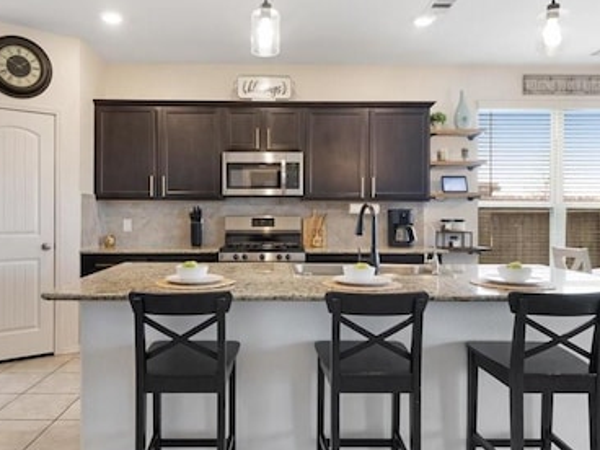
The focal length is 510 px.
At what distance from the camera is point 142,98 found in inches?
195

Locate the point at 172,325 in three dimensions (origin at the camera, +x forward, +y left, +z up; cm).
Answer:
(233, 59, -46)

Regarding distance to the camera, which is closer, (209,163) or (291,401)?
(291,401)

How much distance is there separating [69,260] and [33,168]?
0.81 metres

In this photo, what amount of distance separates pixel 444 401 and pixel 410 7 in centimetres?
269

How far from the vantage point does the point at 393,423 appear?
2239mm

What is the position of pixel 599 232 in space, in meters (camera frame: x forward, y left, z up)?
(5.48, -3.02, -0.07)

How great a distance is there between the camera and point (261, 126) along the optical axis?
4757 mm

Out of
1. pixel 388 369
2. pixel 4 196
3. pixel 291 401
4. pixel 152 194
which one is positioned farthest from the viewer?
pixel 152 194

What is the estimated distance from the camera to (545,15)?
229 centimetres

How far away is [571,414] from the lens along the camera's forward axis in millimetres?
2486

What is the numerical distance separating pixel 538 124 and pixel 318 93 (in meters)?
2.25

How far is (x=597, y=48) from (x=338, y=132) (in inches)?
92.7

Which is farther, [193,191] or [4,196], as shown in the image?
[193,191]

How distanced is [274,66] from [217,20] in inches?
48.2

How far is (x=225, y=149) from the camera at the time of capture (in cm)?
472

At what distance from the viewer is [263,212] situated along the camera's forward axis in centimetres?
505

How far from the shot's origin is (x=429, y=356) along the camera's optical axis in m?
2.42

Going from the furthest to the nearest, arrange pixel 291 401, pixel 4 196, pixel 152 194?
pixel 152 194, pixel 4 196, pixel 291 401

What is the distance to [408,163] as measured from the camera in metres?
4.87

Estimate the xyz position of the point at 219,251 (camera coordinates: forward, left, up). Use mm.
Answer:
(4532, 727, -235)

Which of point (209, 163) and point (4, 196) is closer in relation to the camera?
point (4, 196)

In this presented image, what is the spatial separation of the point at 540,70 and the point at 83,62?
14.3 ft
